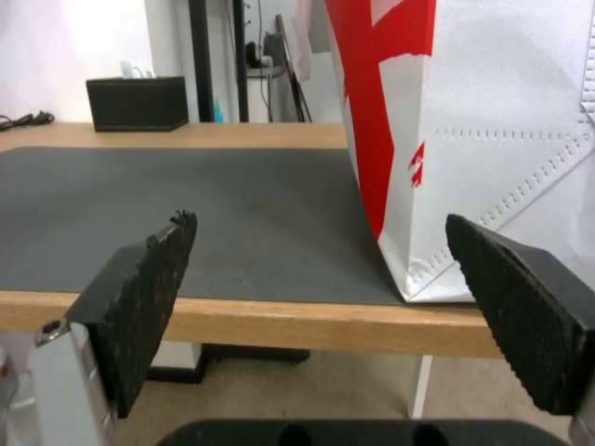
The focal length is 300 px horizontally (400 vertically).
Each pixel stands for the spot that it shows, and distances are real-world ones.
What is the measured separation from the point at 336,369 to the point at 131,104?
99.5 centimetres

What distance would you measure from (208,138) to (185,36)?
19.81 inches

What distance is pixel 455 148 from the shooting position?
217 millimetres

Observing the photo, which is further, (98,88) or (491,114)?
(98,88)

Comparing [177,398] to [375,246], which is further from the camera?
[177,398]

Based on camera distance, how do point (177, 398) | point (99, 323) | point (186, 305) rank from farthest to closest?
point (177, 398) → point (186, 305) → point (99, 323)

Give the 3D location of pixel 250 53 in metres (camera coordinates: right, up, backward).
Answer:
(-0.337, 0.868, -2.075)

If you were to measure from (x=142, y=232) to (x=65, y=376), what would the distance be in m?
0.31

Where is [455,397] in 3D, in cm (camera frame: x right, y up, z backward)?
(55.8, -47.4, -108.4)

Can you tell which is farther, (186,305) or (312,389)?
(312,389)

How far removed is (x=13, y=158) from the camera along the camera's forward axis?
57.9 cm

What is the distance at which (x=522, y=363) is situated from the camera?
0.289 feet

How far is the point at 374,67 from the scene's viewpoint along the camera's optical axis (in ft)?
0.77

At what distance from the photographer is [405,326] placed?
0.26 metres

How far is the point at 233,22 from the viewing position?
4.709ft

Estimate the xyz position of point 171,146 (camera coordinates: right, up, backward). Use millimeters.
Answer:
(-274, 122, -649)

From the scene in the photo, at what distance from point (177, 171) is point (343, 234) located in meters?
0.31

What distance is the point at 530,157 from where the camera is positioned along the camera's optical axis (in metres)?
0.21

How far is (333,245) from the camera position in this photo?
33.7 centimetres

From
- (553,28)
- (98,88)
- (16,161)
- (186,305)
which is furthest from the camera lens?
(98,88)

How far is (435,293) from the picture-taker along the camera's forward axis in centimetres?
25.1

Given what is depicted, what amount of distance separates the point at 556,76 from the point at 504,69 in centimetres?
3.2

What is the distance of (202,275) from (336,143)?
0.44 meters
